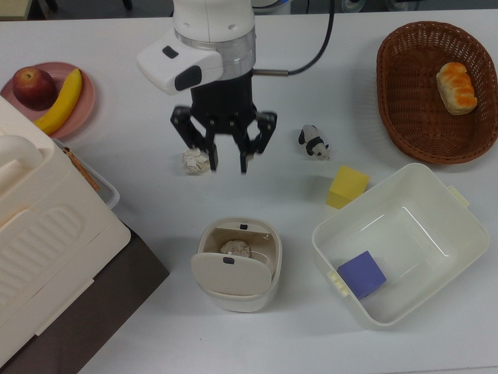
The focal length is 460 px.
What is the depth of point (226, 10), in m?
0.46
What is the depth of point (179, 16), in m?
0.47
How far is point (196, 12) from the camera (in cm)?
45.6
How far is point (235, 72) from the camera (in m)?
0.51
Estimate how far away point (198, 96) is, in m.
0.55
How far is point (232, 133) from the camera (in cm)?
60.3
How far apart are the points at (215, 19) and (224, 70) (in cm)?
5.8
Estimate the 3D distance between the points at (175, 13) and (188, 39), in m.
0.03
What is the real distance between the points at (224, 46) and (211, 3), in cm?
4.8
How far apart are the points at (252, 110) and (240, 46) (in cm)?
11.6
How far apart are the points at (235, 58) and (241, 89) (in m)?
0.05
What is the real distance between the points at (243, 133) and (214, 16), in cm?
19.2
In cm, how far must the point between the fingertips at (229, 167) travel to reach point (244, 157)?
4.1
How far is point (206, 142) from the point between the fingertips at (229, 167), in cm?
6.4
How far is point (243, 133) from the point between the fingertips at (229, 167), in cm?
7.2
